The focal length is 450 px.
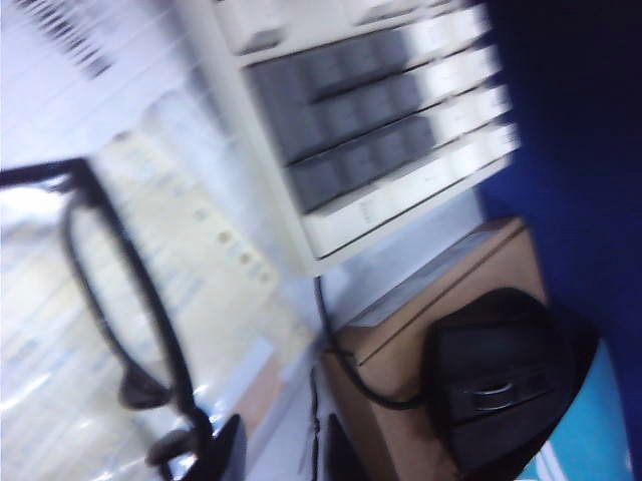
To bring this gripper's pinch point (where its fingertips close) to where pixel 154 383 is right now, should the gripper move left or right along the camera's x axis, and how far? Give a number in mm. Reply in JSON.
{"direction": "left", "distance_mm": 50}

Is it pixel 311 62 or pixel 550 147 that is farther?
pixel 550 147

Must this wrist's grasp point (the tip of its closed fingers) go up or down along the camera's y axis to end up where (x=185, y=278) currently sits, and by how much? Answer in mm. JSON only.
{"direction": "up", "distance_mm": 23}

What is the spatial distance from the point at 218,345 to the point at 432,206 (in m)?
0.112

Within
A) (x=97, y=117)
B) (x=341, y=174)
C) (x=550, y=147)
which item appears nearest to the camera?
(x=97, y=117)

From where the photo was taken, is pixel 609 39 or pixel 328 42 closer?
pixel 328 42

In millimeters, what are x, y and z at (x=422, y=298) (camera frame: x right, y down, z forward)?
(49, 30, 231)

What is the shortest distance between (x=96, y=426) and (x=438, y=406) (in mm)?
141

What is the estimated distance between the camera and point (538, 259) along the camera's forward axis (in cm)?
30.3

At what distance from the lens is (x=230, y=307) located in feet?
0.590

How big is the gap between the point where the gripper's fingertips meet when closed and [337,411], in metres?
0.133

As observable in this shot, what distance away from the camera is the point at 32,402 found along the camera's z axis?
134 mm

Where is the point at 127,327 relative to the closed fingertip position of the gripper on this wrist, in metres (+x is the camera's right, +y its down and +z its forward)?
(-0.058, -0.008, 0.058)

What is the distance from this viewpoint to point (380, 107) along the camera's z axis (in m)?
0.189

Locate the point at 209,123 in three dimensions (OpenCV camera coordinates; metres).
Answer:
(-0.046, -0.046, 0.181)

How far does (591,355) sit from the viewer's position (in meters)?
0.276

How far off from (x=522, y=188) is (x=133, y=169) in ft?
0.755

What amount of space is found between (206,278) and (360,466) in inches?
4.35

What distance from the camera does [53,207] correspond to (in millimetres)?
142

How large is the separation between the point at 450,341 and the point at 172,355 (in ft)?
0.404

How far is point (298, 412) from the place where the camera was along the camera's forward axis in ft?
0.665

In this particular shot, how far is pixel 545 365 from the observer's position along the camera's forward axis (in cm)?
22.5

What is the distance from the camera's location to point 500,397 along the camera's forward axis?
0.208 m

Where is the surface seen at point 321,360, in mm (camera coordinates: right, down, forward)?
(-2, 57, 213)

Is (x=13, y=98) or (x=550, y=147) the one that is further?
(x=550, y=147)

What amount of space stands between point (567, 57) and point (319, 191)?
0.503 ft

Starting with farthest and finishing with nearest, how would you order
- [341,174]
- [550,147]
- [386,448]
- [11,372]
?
[550,147] → [386,448] → [341,174] → [11,372]
